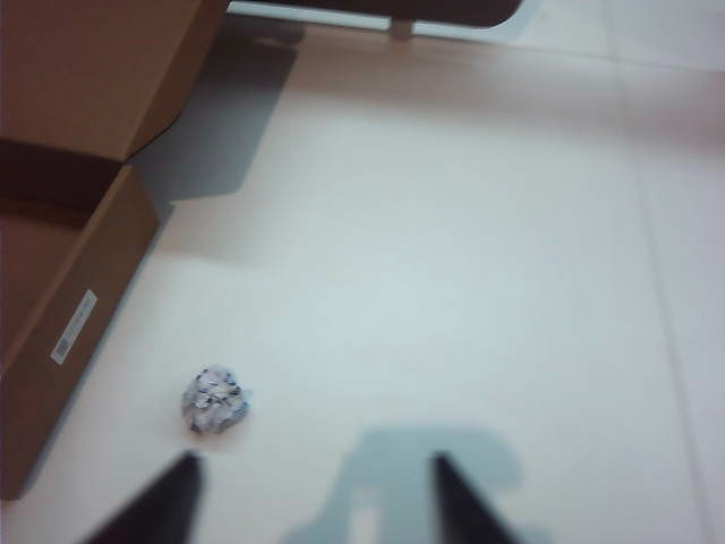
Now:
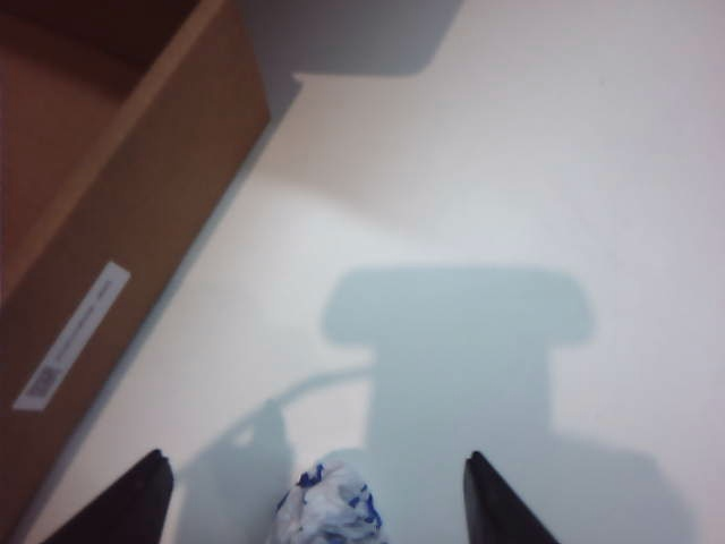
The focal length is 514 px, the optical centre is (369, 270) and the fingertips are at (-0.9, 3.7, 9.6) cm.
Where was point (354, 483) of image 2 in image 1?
[223, 371]
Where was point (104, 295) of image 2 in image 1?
[87, 306]
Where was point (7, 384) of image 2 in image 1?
[45, 346]
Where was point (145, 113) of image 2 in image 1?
[93, 233]
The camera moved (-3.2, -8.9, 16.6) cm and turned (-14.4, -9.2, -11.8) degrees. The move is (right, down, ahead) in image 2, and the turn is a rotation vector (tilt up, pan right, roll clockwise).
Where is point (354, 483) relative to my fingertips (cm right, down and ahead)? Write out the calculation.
In image 1: (223, 371)
Lens distortion: small
Corrected for the turn = (223, 371) rotated by (14.4, 9.2, 11.8) degrees = (306, 218)
Disparity in y = 218 - 483 = -265 px
Pixels from centre = 218 - 270 = -52 px
Depth = (focal length * move down - pixels from centre * move ahead) / disparity = (514 * (-8.9) - (-52) * 16.6) / (-265) = (-4574.6 - (-863.2)) / (-265) = -3711.4 / (-265) = 14.0 cm
Right of the camera = (x - centre x) * depth / focal length = (354 - 369) * 14.0 / 514 = -0.4 cm
Down from the camera = (y - centre y) * depth / focal length = (483 - 270) * 14.0 / 514 = 5.8 cm
From the fingertips = (right, down, depth) - fingertips = (-0.4, 5.8, 14.0) - (-0.9, 3.7, 9.6) = (0.5, 2.1, 4.4) cm
Between the fingers? no
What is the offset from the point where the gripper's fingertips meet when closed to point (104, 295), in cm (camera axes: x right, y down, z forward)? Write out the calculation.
In image 1: (87, 306)
Lens distortion: small
Corrected for the turn = (87, 306) rotated by (14.4, 9.2, 11.8) degrees = (192, 130)
Disparity in y = 130 - 295 = -165 px
Pixels from centre = 130 - 270 = -140 px
Depth = (focal length * move down - pixels from centre * move ahead) / disparity = (514 * (-8.9) - (-140) * 16.6) / (-165) = (-4574.6 - (-2324)) / (-165) = -2250.6 / (-165) = 13.6 cm
Right of the camera = (x - centre x) * depth / focal length = (104 - 369) * 13.6 / 514 = -7.0 cm
Down from the camera = (y - centre y) * depth / focal length = (295 - 270) * 13.6 / 514 = 0.7 cm
From the fingertips = (right, down, depth) - fingertips = (-7.0, 0.7, 13.6) - (-0.9, 3.7, 9.6) = (-6.1, -3.0, 4.0) cm
Between the fingers? no
